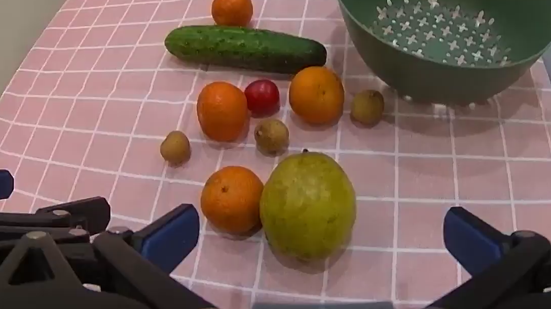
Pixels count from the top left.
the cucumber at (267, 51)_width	4 cm
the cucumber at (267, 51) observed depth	32 cm
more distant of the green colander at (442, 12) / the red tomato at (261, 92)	the green colander
